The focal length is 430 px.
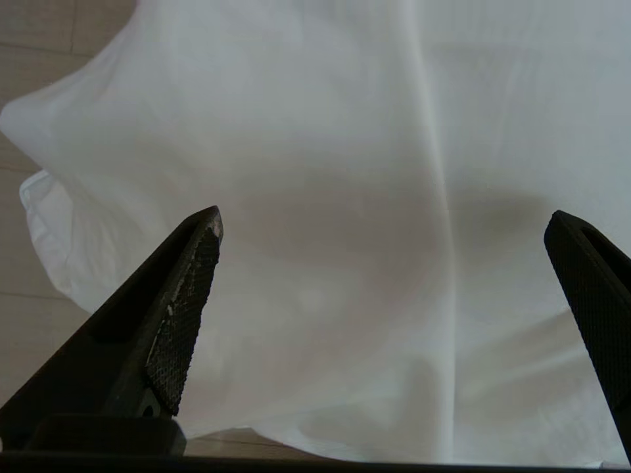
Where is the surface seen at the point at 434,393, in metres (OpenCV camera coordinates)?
(0.049, 0.065, 0.171)

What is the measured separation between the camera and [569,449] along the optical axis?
6.65 inches

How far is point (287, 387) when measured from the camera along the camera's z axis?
200 mm

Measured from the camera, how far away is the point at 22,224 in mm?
698

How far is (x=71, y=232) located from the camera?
28.6 centimetres

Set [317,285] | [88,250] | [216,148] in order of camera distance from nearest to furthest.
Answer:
[216,148] → [317,285] → [88,250]

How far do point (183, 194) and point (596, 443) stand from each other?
187 millimetres

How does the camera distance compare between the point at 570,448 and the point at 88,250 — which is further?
the point at 88,250

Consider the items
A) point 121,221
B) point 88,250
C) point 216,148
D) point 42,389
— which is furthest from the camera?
point 88,250

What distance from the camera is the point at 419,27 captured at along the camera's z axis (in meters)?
0.106

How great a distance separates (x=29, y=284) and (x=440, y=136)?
2.544ft

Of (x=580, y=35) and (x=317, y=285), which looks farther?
(x=317, y=285)

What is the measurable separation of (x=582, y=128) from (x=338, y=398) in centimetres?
14.4

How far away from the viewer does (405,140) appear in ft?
0.377

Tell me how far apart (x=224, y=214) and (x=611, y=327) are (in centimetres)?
11.7

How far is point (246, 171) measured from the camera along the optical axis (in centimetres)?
13.5

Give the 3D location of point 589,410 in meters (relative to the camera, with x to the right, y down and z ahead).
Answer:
(0.103, 0.065, 0.151)

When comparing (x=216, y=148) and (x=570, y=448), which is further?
(x=570, y=448)

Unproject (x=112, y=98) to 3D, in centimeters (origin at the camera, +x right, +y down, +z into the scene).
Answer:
(-6.6, -4.5, 14.5)

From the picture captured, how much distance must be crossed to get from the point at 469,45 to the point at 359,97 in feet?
0.100

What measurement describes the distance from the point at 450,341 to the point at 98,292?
200 mm

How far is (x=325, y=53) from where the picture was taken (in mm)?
115

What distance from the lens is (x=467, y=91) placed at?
107 millimetres
